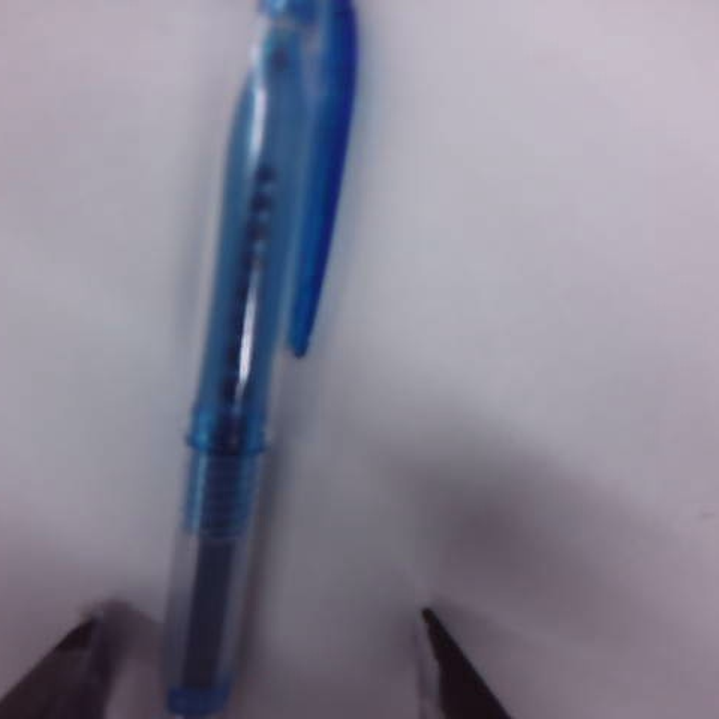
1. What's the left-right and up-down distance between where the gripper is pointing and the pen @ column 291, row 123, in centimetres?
Right 0.4 cm, up 6.3 cm.
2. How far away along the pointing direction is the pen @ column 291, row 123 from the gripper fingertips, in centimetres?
2.3 cm.
